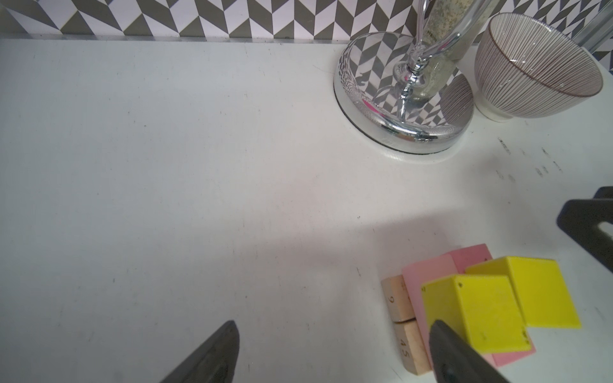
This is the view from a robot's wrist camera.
Which side edge of the image, left or right, would the striped bowl at pixel (511, 64) reach if pushed sideways along the longest route out?
(a) left
(b) right
a
In photo terms, if a rope tied to the yellow cube at pixel (473, 302) is pulled rightwards, does the yellow cube at pixel (473, 302) move toward the centre or away from the centre?
(a) toward the centre
(b) away from the centre
b
